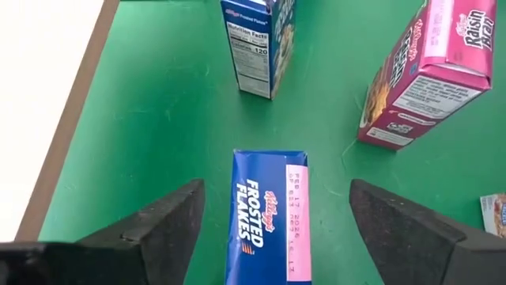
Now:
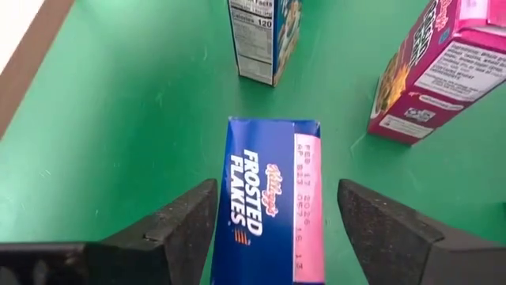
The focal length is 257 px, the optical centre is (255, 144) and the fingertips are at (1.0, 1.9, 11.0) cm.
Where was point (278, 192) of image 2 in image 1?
[274, 213]
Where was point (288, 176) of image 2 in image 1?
[281, 201]
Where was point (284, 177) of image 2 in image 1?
[278, 201]
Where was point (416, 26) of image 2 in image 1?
[396, 48]
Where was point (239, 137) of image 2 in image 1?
[243, 168]
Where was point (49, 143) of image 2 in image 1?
[72, 159]
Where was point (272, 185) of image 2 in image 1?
[269, 208]
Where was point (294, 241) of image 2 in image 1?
[287, 251]
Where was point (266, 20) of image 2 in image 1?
[262, 49]
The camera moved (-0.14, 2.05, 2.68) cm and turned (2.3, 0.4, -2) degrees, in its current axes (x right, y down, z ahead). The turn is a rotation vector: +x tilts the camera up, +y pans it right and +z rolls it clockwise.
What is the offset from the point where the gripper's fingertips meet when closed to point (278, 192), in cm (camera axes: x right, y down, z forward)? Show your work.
Match in image 1: (274, 213)
Lens distortion: small
With the camera's turn undone = (274, 213) rotated by (-2.3, -0.4, 2) degrees = (270, 225)
Shift in y = 225 - 192 = 33 px
Pixels from centre = 225 - 144 = 81 px
Depth = (focal length * move down - pixels from centre * move ahead) / shift = (257 * 2.05 - 81 * 2.68) / 33 = (526.85 - 217.08) / 33 = 309.77 / 33 = 9.4 cm
Right of the camera = (x - centre x) * depth / focal length = (278 - 255) * 9.4 / 257 = 0.8 cm
Down from the camera = (y - centre y) * depth / focal length = (192 - 144) * 9.4 / 257 = 1.8 cm
Offset = (right, down, depth) - fingertips = (0.8, 1.8, 9.4) - (1.0, 1.9, 11.0) = (-0.2, -0.1, -1.6) cm
If I closed now, would that point be between the fingertips? yes
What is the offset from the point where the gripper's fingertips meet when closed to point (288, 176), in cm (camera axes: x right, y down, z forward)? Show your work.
Match in image 1: (281, 201)
Lens distortion: small
With the camera's turn undone = (281, 201) rotated by (-2.3, -0.4, 2) degrees = (277, 213)
Shift in y = 213 - 176 = 37 px
Pixels from centre = 213 - 144 = 69 px
Depth = (focal length * move down - pixels from centre * move ahead) / shift = (257 * 2.05 - 69 * 2.68) / 37 = (526.85 - 184.92) / 37 = 341.93 / 37 = 9.2 cm
Right of the camera = (x - centre x) * depth / focal length = (288 - 255) * 9.2 / 257 = 1.2 cm
Down from the camera = (y - centre y) * depth / focal length = (176 - 144) * 9.2 / 257 = 1.1 cm
Offset = (right, down, depth) - fingertips = (1.2, 1.1, 9.2) - (1.0, 1.9, 11.0) = (0.2, -0.8, -1.8) cm
If I closed now, would that point be between the fingertips? maybe
